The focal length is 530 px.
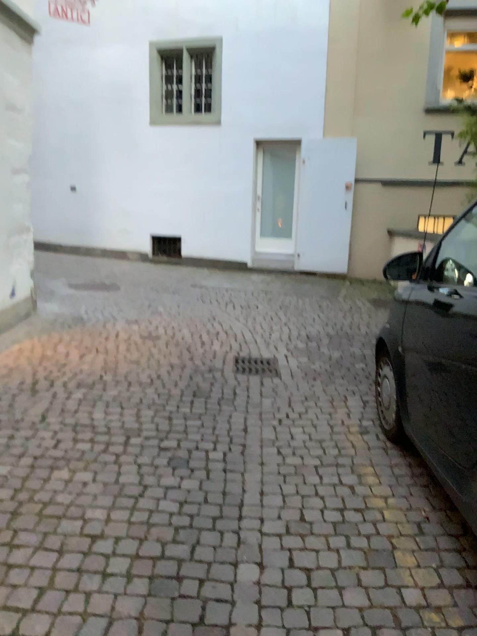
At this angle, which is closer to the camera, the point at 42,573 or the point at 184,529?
the point at 42,573

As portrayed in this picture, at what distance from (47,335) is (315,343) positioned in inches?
96.5

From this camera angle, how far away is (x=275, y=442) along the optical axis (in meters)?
2.99

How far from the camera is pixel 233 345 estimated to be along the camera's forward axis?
15.8 feet

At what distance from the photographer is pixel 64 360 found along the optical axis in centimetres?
413

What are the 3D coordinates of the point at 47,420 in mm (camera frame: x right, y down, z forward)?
(-1104, 632, 3080)

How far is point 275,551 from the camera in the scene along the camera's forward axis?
207 cm

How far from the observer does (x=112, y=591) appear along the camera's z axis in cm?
182

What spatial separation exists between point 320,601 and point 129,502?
93 cm

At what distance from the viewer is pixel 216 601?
1.82m

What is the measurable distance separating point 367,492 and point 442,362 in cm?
77

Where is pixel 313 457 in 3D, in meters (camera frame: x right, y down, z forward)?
(0.40, 0.78, 2.83)

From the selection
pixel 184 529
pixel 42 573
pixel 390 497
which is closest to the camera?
pixel 42 573

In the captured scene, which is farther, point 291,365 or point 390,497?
point 291,365

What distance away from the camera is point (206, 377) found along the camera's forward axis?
3955mm

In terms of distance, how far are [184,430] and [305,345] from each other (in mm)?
2087

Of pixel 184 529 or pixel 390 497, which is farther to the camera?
pixel 390 497

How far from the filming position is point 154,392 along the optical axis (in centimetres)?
360

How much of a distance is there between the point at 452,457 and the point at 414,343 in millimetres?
488

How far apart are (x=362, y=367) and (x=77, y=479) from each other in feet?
8.37

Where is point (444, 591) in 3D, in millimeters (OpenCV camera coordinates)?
(728, 985, 1866)

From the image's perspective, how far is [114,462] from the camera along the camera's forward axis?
2.66m

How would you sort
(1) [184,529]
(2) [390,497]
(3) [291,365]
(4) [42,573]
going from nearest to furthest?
1. (4) [42,573]
2. (1) [184,529]
3. (2) [390,497]
4. (3) [291,365]
